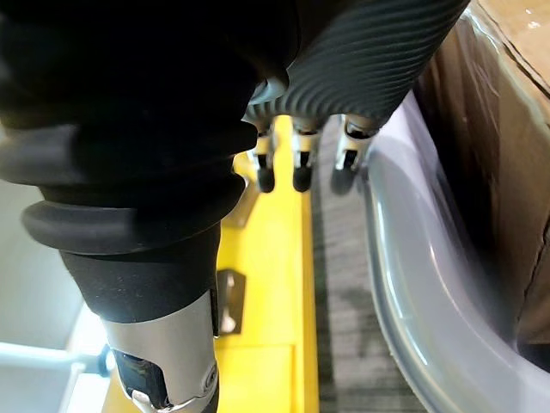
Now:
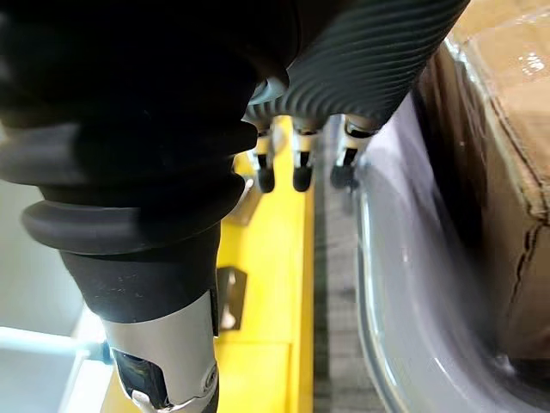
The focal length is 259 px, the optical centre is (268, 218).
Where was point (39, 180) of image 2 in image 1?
on the gripper
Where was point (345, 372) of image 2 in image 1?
[349, 373]
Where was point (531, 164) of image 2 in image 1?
out of view
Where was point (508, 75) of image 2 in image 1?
[518, 20]
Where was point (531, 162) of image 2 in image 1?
out of view
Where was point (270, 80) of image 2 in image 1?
on the gripper
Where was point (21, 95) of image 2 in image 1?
on the gripper
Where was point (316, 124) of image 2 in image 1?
on the gripper
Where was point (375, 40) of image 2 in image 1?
on the gripper
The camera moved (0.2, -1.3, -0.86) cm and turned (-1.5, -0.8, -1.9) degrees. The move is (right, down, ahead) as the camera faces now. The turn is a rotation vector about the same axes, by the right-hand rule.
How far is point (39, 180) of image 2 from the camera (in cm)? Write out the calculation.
Same point in image 1: it moves with the camera, so can't triangulate
Depth ≈ 4.4 cm
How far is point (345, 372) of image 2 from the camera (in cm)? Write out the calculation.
Same point in image 1: (349, 373)
Lens distortion: small
Without the rotation = (349, 373) rotated by (1.5, 0.8, 1.9) degrees = (347, 367)
Disparity in y = 367 - 372 = -5 px, too small to triangulate
Depth ≈ 47.8 cm
